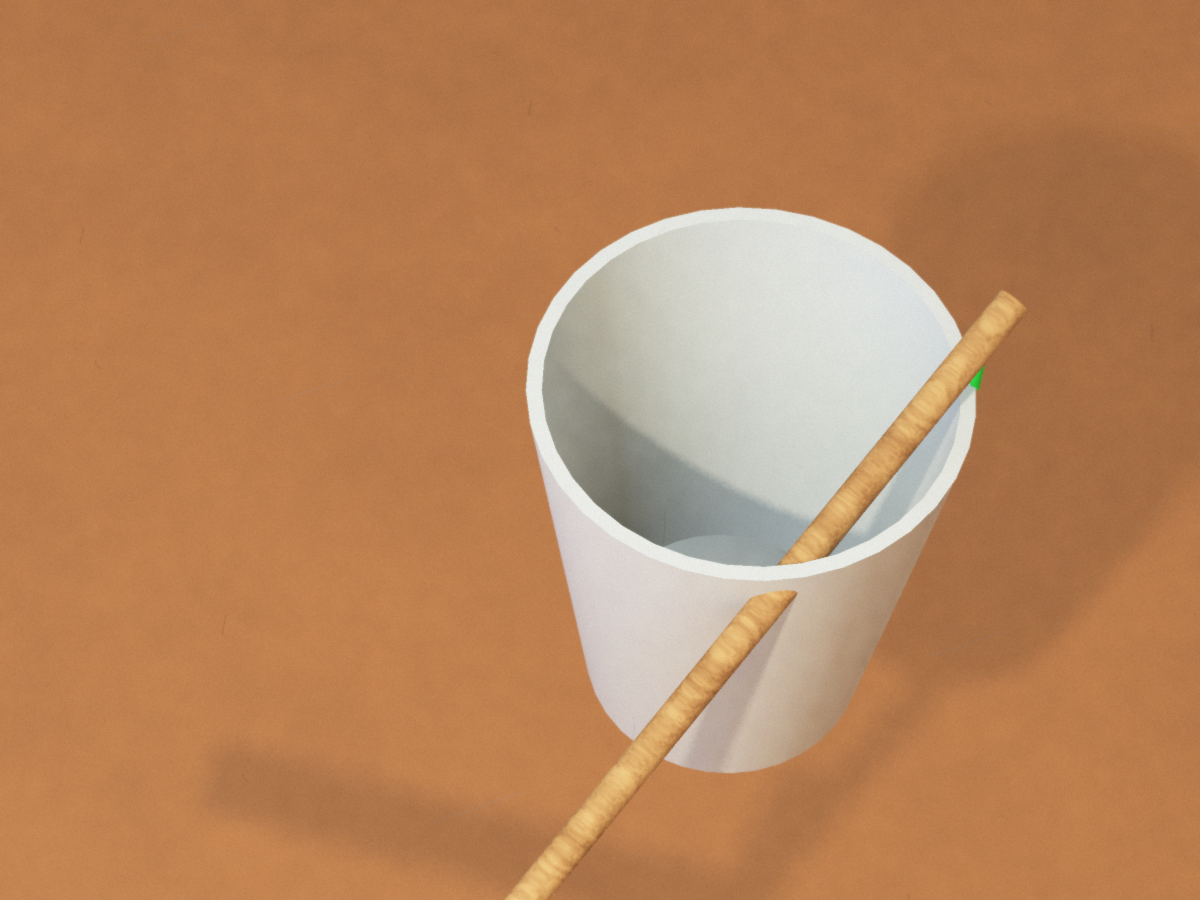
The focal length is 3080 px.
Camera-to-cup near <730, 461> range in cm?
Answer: 67.4
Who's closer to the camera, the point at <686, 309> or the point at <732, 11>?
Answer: point at <686, 309>
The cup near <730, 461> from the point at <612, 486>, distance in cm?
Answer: 2.9
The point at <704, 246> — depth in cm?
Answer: 62.1
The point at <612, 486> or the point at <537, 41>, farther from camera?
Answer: point at <537, 41>
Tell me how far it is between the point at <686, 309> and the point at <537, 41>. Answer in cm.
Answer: 57.1
